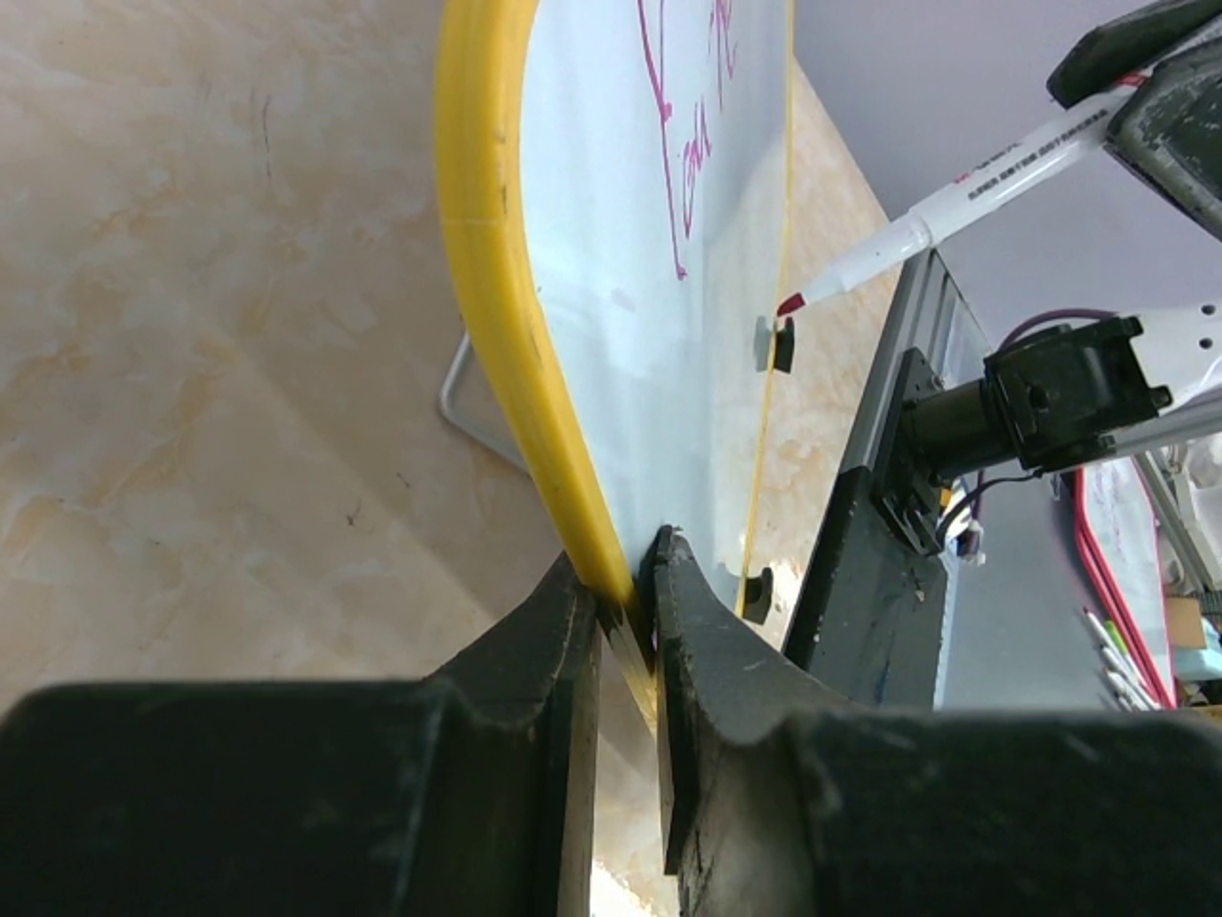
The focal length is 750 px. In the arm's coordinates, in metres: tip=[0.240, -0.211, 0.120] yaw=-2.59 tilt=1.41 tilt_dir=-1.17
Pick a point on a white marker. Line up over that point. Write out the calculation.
White marker: at (1058, 144)
Spot straight below the gripper: (379, 647)
Error right in the picture: about 0.044 m
Error up in the picture: about 0.079 m
Picture right, in the arm's axes = (cos(yaw), sin(yaw)) = (cos(-2.59), sin(-2.59)) = (-0.852, -0.524)
Picture up, in the arm's axes = (-sin(yaw), cos(yaw)) = (0.524, -0.852)
Move = error right * picture right + error up * picture up = 0.044 * (-0.852, -0.524) + 0.079 * (0.524, -0.852) = (0.004, -0.090) m
Goal = tip + move = (0.240, -0.211) + (0.004, -0.090) = (0.244, -0.301) m
Length of the move = sqrt(0.004^2 + (-0.090)^2) = 0.090 m
Lined up already (within 0.02 m)? 0.090 >= 0.02, so no
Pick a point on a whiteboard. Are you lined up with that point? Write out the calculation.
Whiteboard: at (655, 100)
Spot straight below the gripper: (379, 647)
Error right in the picture: about -0.040 m (as if seen from straight overhead; perspective puts the point's pixel right of the landing spot)
Error up in the picture: about 0.051 m
Picture right, in the arm's axes = (cos(yaw), sin(yaw)) = (cos(-2.59), sin(-2.59)) = (-0.852, -0.524)
Picture up, in the arm's axes = (-sin(yaw), cos(yaw)) = (0.524, -0.852)
Move = error right * picture right + error up * picture up = -0.040 * (-0.852, -0.524) + 0.051 * (0.524, -0.852) = (0.061, -0.022) m
Goal = tip + move = (0.240, -0.211) + (0.061, -0.022) = (0.301, -0.233) m
Length of the move = sqrt(0.061^2 + (-0.022)^2) = 0.065 m
Lined up (within 0.02 m)? 0.065 >= 0.02, so no
